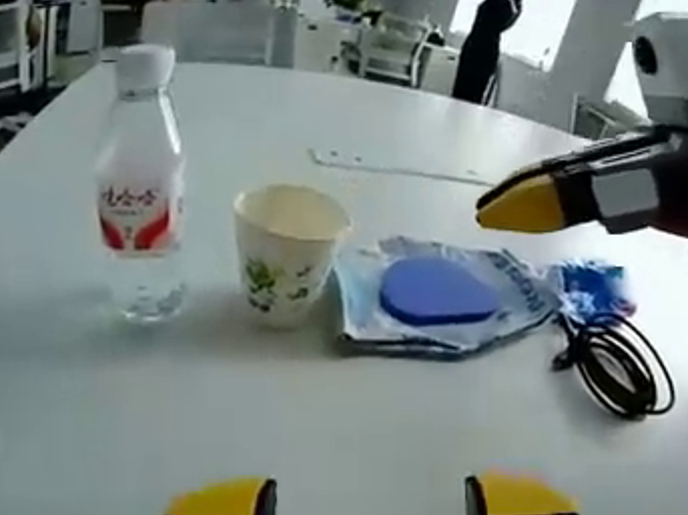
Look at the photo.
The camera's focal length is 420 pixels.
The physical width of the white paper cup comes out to 5.9 centimetres.
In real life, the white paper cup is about 9.4 centimetres long.
